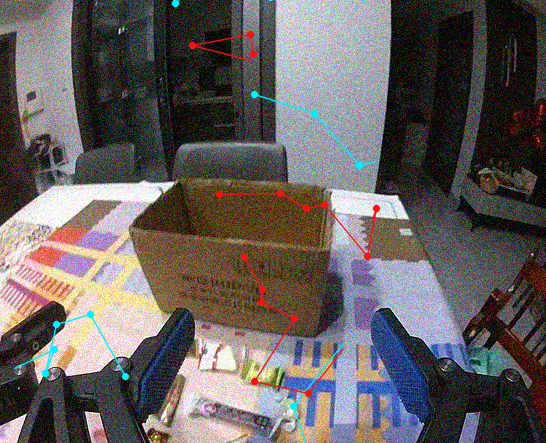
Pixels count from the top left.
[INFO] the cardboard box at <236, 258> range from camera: 0.26 m
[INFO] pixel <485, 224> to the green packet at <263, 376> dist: 2.53 m
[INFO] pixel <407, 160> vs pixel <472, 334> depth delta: 2.82 m
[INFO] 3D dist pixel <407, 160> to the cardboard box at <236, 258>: 3.54 m
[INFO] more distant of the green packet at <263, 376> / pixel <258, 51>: pixel <258, 51>
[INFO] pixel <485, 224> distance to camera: 1.83 m
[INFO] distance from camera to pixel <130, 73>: 1.42 m
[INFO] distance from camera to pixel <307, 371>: 0.27 m
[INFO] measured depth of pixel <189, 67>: 3.23 m
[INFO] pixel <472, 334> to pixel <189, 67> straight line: 4.14 m
